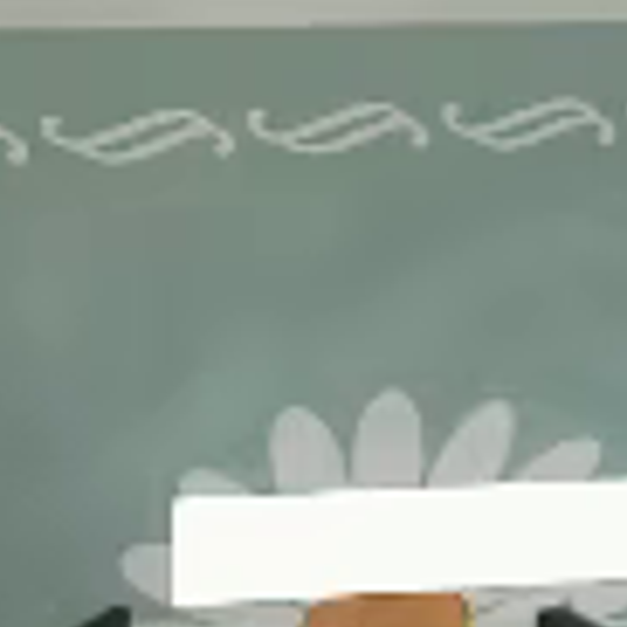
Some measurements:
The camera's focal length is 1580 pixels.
Where along the depth axis is the surface at [396, 141], counting from the camera?
About 287 mm

how far away is the surface at [430, 554] from the camera in this shot
About 330 mm

please estimate depth for the surface at [127, 499]
About 311 mm

Which one is less deep in the scene, the surface at [237, 182] or the surface at [458, 575]?
The surface at [237, 182]

Taking depth into account, what's the distance between the surface at [409, 568] and the surface at [237, 182]?
About 96 mm

Distance from the surface at [127, 499] to the surface at [430, 554]?
About 66 mm

how far away is the surface at [533, 568] from the camera in this shot
About 337 mm

